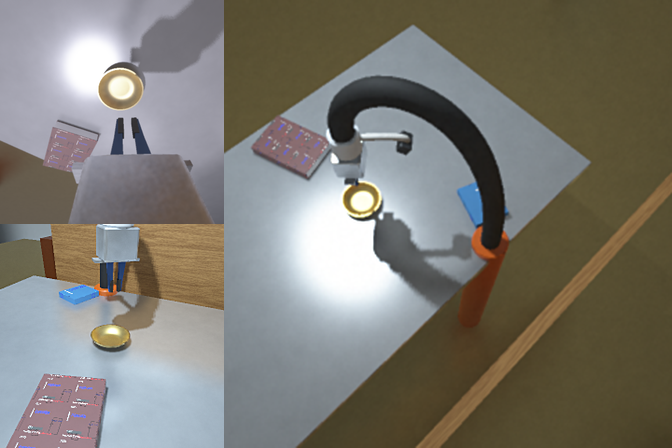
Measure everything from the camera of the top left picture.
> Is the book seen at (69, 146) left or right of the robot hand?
left
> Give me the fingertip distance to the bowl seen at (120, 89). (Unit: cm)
approximately 12.8 cm
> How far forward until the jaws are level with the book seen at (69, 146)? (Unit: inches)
approximately 4.3 in
